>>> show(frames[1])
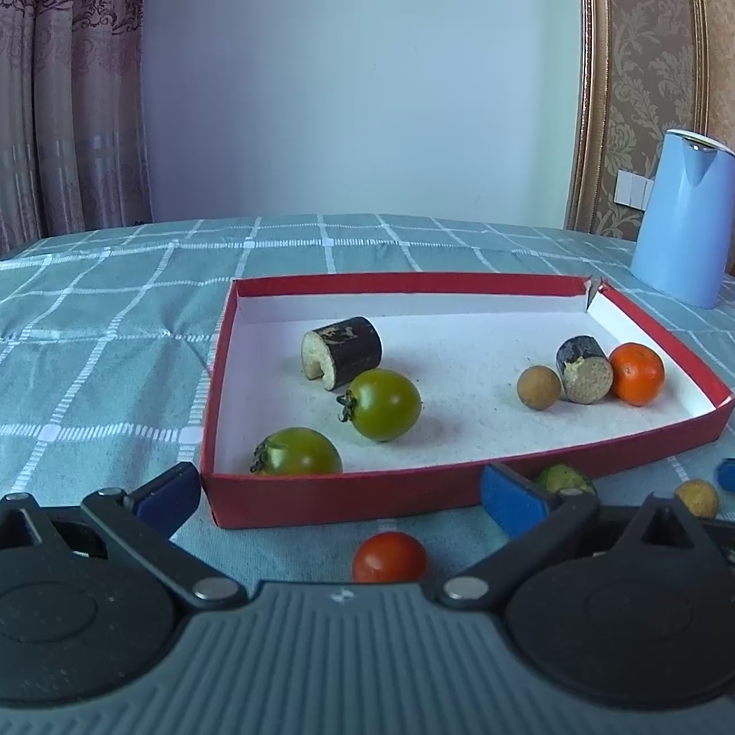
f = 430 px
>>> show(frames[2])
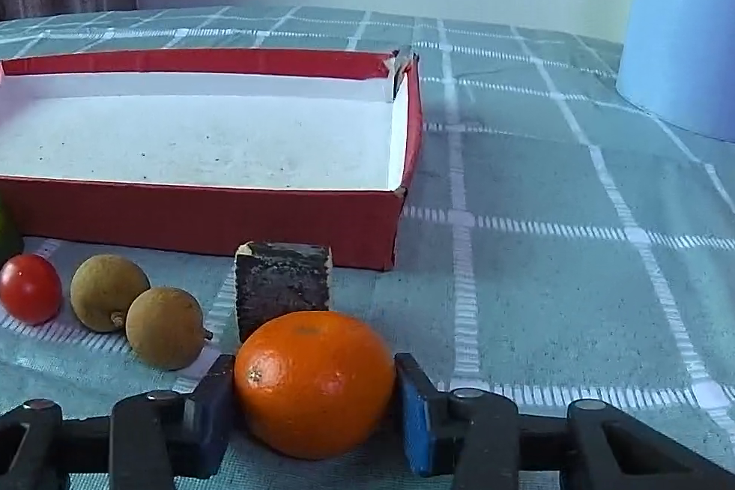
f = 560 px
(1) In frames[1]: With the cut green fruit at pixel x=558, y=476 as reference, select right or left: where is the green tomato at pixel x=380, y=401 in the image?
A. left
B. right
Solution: A
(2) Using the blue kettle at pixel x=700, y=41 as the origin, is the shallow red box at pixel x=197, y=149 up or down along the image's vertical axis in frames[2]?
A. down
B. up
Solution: A
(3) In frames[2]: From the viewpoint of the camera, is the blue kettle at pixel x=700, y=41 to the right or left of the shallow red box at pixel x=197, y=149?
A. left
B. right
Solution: B
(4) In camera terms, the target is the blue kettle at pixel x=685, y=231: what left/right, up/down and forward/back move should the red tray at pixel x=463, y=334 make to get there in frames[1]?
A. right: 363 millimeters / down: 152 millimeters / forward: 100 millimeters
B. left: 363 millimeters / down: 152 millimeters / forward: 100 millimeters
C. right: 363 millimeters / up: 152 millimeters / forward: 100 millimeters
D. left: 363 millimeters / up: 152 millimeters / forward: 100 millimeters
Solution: C
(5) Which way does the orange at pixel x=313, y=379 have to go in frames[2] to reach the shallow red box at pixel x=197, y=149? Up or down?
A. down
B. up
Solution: B
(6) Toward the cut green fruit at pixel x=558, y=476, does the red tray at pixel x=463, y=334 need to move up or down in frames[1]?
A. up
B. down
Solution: B
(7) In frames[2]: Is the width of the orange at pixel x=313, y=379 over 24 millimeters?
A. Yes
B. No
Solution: A
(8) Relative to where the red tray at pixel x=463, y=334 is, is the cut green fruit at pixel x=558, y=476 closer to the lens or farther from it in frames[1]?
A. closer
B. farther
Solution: A
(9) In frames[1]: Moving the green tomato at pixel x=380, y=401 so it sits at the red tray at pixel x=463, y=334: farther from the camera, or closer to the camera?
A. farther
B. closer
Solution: A
